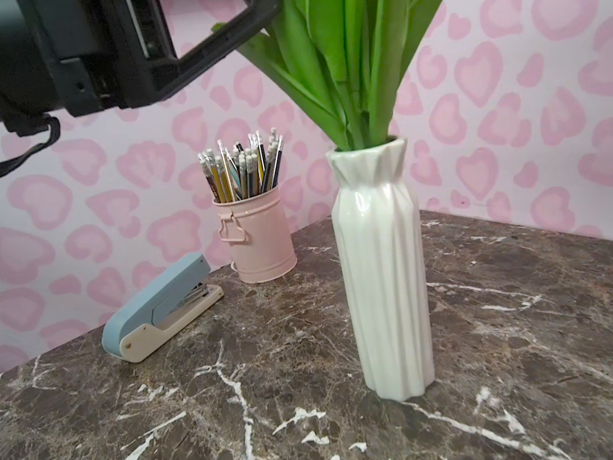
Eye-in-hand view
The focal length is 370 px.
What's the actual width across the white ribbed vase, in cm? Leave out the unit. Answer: 5.8
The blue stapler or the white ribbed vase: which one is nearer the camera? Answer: white ribbed vase
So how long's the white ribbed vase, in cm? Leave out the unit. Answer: 17.9
